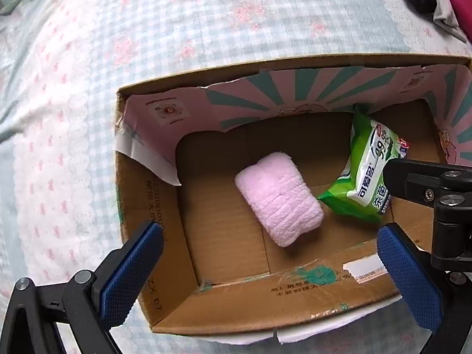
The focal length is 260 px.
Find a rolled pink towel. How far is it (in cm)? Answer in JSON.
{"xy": [278, 204], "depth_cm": 20.4}
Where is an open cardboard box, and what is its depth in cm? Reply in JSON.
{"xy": [230, 305], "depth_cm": 16.1}
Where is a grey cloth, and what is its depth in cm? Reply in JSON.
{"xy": [447, 18], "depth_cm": 28.3}
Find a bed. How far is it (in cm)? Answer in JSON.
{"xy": [230, 2], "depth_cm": 29.4}
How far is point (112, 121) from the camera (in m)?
0.258
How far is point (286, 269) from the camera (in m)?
0.220
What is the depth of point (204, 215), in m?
0.237
